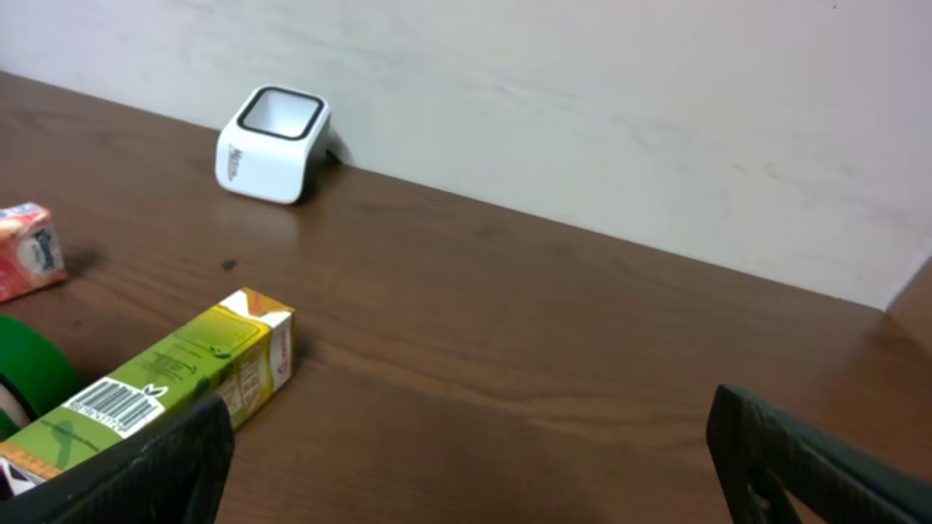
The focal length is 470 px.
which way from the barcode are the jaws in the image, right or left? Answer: Right.
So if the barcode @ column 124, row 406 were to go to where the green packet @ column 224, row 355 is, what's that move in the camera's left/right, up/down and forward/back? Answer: 2.4 cm right, 1.4 cm up and 3.7 cm forward.
